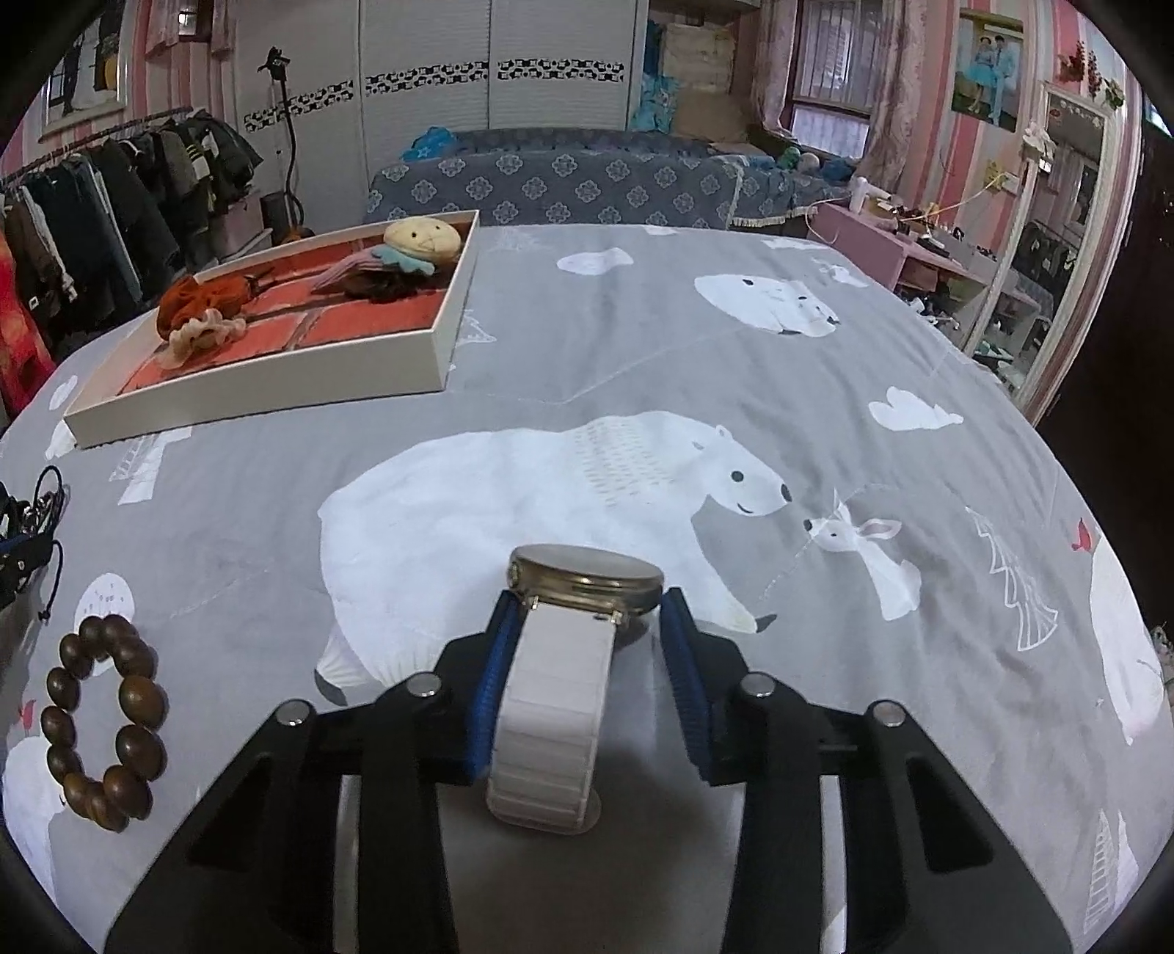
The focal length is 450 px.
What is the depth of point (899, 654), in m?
0.121
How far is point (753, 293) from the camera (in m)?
0.302
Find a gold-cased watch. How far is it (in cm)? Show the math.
Location: (588, 580)
Edges: (508, 565), (661, 592)
Size in the image = √((661 - 508)² + (592 - 565)²) = 155 px
Real size ≈ 4.0 cm
Depth = focal length · real size / size in the image = 450 · 4.0 / 155 = 11.6 cm
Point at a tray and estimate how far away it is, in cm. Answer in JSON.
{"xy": [257, 393], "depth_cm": 19.2}
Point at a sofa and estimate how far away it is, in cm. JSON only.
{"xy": [588, 184], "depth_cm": 127.9}
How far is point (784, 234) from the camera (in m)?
1.530
